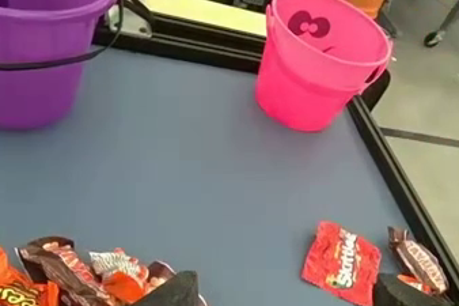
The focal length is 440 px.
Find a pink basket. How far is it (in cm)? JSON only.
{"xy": [303, 57], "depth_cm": 46.3}
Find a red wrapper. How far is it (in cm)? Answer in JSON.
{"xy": [342, 261], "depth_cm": 41.9}
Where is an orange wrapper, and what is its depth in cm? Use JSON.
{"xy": [2, 289], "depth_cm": 26.8}
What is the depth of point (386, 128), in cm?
235.1
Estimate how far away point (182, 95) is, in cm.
51.2
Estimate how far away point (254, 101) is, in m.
0.559
